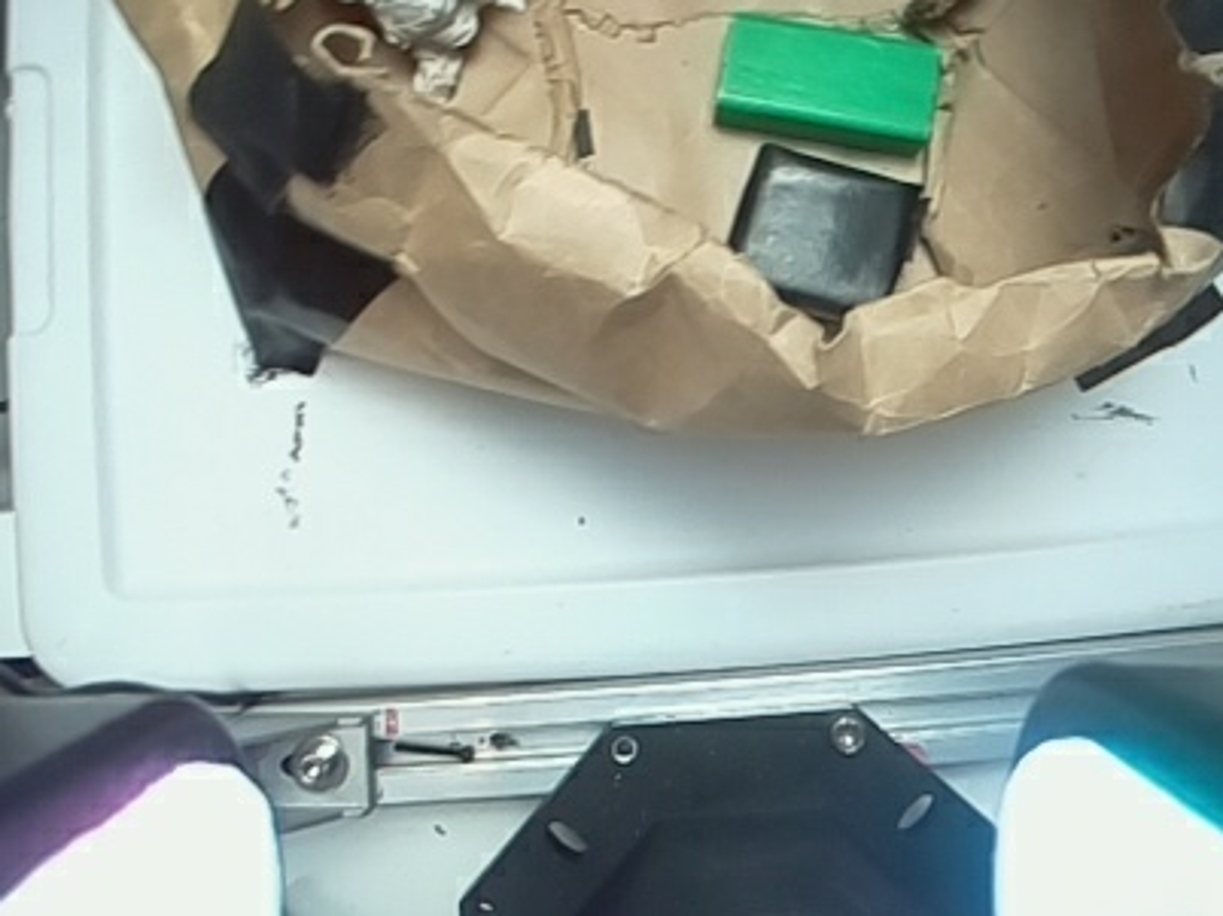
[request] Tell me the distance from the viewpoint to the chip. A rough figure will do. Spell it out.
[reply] eleven inches
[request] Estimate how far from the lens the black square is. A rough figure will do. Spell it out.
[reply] eleven inches
